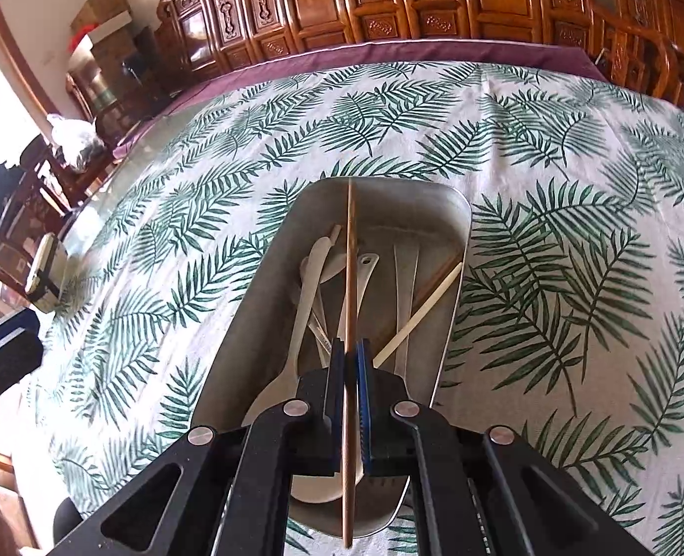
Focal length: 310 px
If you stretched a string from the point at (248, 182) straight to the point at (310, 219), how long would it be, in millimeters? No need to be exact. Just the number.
162
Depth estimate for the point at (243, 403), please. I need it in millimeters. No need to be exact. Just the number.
182
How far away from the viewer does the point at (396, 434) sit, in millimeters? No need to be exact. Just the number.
74
